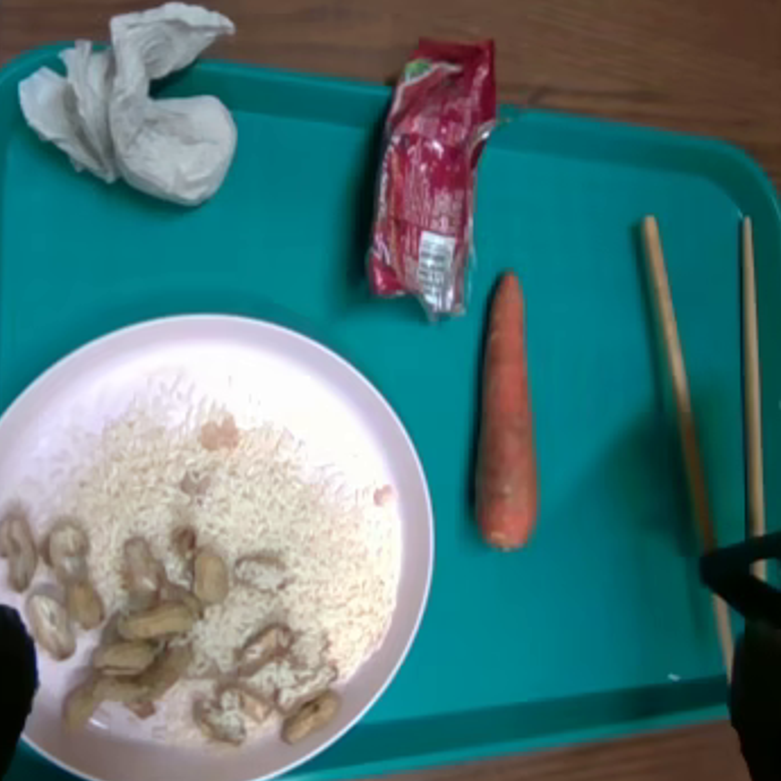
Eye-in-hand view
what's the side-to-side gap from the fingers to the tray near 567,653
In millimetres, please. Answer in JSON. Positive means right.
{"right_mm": 90}
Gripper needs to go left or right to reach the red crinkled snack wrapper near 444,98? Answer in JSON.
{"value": "right"}
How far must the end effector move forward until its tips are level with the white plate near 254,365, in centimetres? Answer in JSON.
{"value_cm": 21.1}
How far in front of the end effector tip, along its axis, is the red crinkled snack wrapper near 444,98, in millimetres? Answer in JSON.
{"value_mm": 288}
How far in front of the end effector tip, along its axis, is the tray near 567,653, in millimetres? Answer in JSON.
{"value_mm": 195}
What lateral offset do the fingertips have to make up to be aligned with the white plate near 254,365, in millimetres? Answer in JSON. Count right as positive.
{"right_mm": -54}
